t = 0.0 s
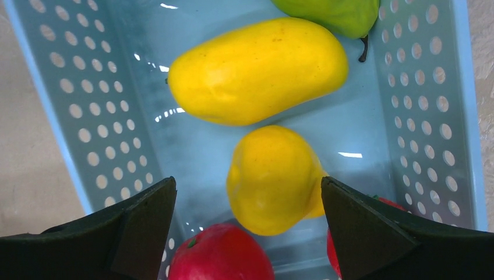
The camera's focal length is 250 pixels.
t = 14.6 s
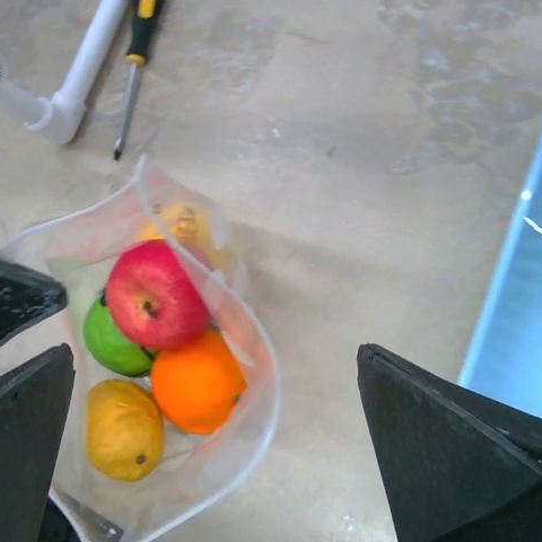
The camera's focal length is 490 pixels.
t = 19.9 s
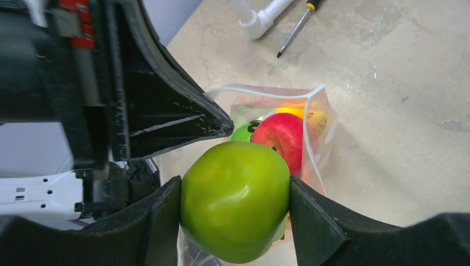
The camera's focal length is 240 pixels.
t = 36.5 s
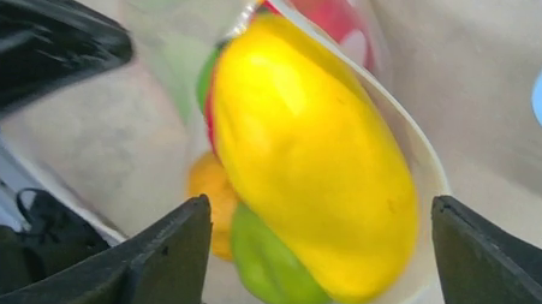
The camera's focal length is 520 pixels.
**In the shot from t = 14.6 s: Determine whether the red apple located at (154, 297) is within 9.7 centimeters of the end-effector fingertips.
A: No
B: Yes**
A

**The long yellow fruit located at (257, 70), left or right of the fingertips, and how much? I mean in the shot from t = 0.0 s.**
0.5 centimeters to the right.

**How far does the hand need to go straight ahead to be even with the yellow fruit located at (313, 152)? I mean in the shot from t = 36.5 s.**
3.4 centimeters.

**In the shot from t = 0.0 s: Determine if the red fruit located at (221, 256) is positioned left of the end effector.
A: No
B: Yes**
B

